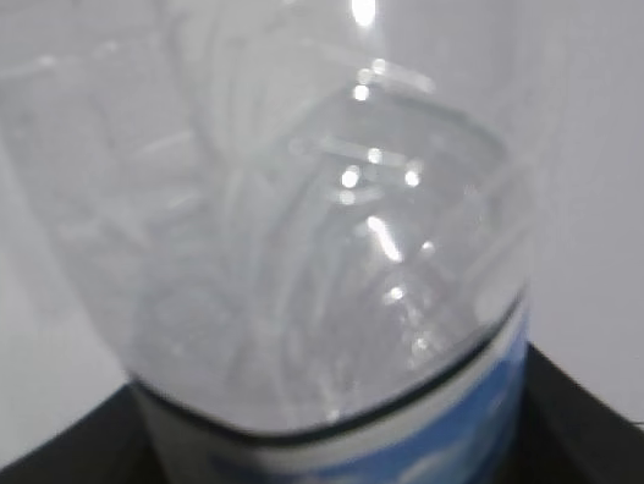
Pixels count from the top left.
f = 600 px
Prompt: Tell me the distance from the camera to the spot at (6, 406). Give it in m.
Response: ~0.316 m

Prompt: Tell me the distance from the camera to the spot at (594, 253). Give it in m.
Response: ~0.303 m

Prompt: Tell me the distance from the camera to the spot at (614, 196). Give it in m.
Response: ~0.292 m

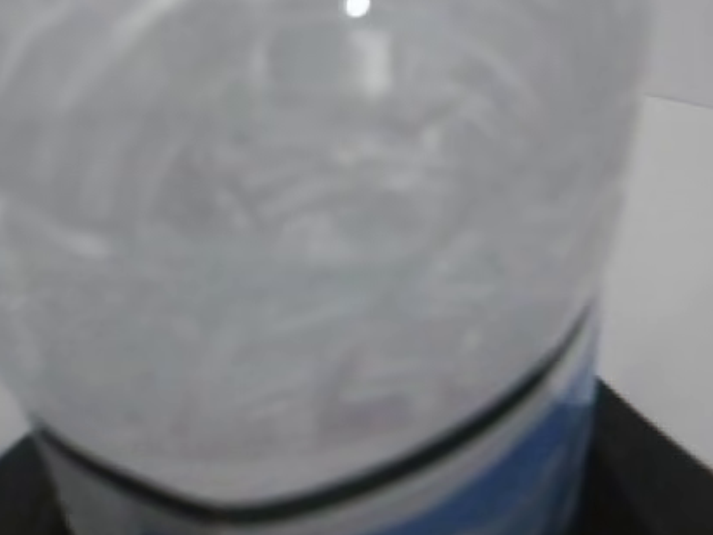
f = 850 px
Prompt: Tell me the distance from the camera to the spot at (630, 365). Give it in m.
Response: ~0.372 m

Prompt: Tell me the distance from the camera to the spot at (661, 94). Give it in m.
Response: ~0.519 m

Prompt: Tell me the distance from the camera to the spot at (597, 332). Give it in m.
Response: ~0.372 m

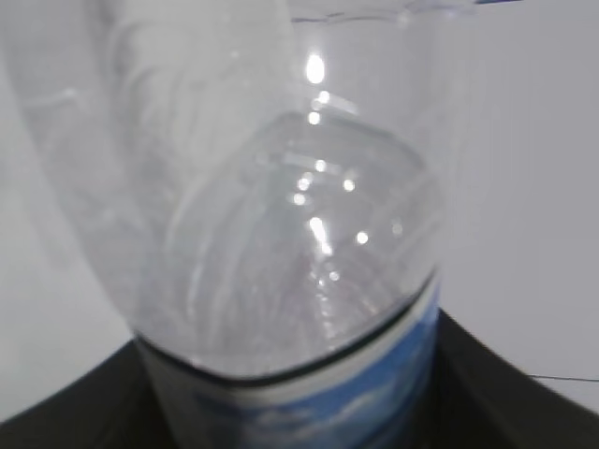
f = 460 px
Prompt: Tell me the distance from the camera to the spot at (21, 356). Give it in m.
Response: ~0.305 m

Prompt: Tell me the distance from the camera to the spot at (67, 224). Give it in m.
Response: ~0.357 m

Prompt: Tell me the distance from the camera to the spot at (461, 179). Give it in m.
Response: ~0.309 m

